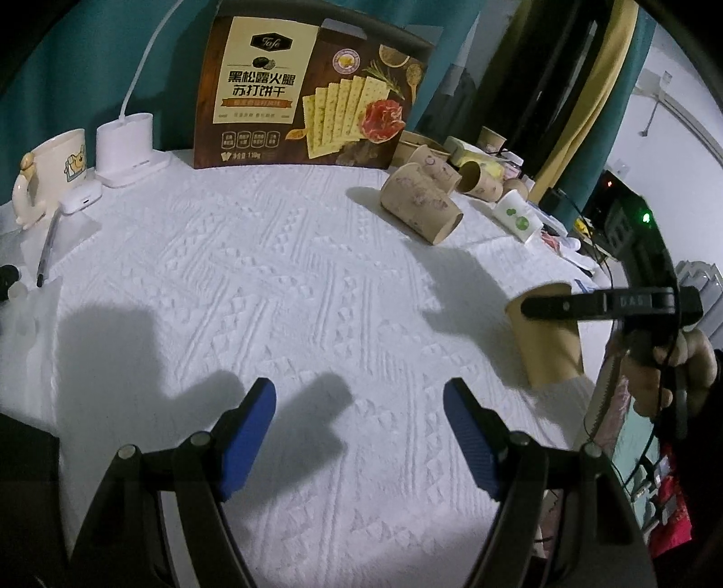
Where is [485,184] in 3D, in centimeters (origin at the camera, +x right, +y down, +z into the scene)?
(25.0, -24.4, 46.7)

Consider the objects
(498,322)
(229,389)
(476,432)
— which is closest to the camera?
(476,432)

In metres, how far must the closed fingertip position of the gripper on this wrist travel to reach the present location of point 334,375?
0.043

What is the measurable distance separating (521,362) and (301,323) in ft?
0.678

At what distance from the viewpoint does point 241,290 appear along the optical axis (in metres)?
0.191

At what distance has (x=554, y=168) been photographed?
80.6 cm

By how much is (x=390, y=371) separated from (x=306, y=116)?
34.6cm

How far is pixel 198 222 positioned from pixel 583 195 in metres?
1.301

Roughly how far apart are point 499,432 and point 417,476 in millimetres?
90

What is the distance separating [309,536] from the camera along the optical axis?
4.05 inches

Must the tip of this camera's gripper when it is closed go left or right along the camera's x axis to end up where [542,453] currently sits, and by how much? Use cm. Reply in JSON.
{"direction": "right", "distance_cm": 5.5}

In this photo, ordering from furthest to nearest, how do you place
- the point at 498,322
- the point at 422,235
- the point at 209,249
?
the point at 422,235
the point at 498,322
the point at 209,249

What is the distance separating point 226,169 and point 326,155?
0.155 meters

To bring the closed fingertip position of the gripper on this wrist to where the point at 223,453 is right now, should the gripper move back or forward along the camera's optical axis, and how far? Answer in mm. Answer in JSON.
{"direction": "back", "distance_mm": 65}

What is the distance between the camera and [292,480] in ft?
0.398

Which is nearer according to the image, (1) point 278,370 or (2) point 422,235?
(1) point 278,370

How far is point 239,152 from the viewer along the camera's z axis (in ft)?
1.012

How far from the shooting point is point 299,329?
0.607ft

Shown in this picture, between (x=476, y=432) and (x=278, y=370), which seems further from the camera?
(x=278, y=370)

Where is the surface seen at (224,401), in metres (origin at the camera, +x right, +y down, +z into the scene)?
(-0.074, 0.052, 0.137)

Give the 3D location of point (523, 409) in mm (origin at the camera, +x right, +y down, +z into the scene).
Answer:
(141, 86, 197)

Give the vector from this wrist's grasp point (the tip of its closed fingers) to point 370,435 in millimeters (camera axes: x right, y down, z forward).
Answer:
(7, 39, 21)

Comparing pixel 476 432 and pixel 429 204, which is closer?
pixel 476 432

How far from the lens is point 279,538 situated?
98mm

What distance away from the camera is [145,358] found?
0.432 feet

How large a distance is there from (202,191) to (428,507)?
0.356 meters

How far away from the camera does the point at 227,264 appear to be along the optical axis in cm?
20.2
